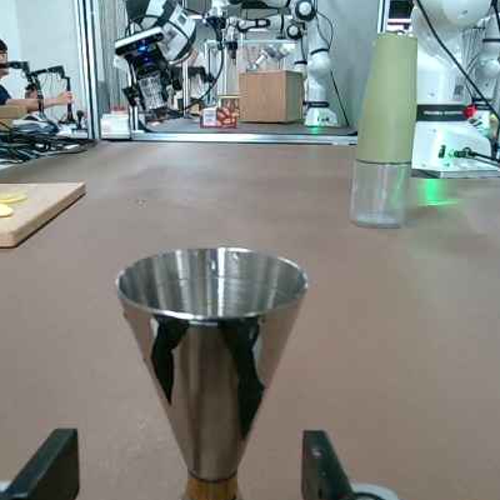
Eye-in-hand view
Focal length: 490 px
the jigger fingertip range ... 8 cm
